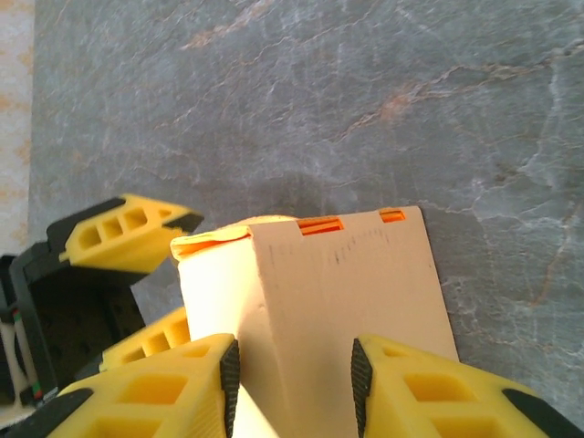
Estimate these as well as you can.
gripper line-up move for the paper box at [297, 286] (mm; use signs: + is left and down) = [0, -13]
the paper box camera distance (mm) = 97
